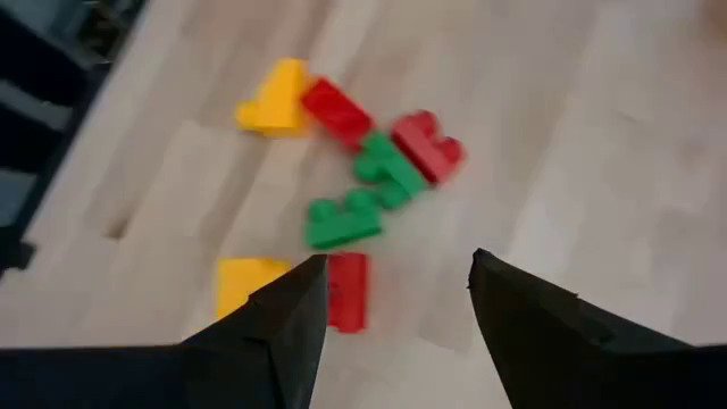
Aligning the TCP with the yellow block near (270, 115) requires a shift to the left.
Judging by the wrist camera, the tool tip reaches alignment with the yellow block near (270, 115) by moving up.
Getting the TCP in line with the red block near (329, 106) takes 4.0cm to the left and 2.6cm up.
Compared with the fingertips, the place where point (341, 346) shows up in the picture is lower.
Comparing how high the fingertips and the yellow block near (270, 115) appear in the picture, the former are lower.
